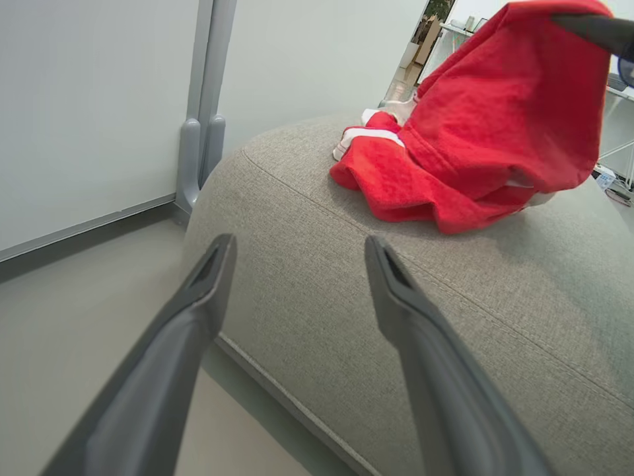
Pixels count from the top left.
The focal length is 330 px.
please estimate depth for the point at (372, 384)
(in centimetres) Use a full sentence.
Along the camera's viewing axis, the point at (372, 384) is 29.2 centimeters out.
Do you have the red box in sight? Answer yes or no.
no
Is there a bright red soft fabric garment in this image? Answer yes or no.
yes
